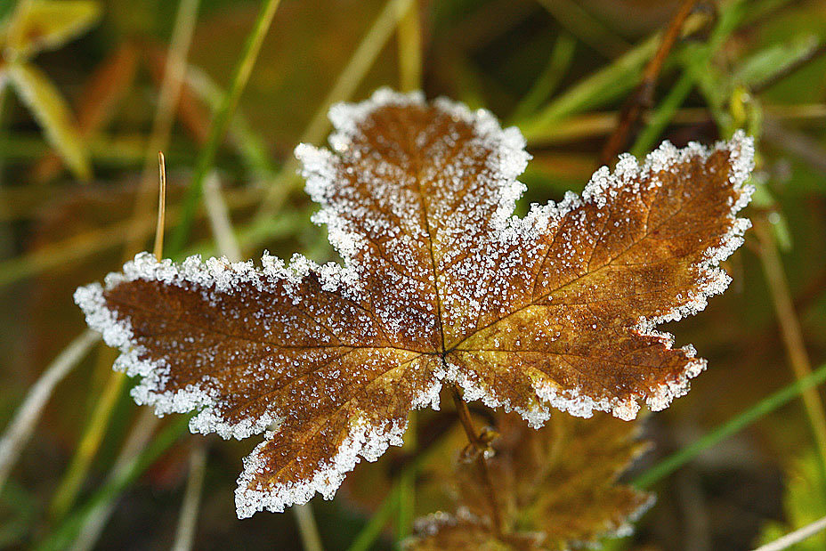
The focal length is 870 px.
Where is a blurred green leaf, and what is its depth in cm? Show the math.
Location: (51, 116)
Edge pixels: (18, 63), (90, 177)
Apparent span = √((90 - 18)² + (177 - 63)²) = 135 px
True span ≈ 1.7 cm
Distance from the camera = focal length × true span / apparent span = 870 × 1.7 / 135 = 11.0 cm
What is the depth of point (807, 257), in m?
0.123
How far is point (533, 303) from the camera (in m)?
0.061
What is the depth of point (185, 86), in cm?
12.2
